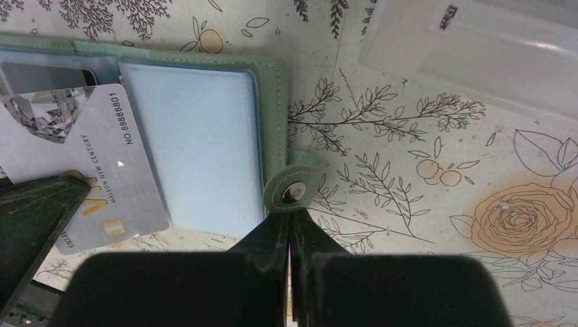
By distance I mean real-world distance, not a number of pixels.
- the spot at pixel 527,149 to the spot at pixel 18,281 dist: 0.226 m
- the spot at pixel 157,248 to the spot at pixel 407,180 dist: 0.171 m
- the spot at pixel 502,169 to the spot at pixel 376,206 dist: 0.054 m
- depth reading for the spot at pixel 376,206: 0.142 m
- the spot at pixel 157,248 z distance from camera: 0.205 m
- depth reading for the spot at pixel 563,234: 0.126 m
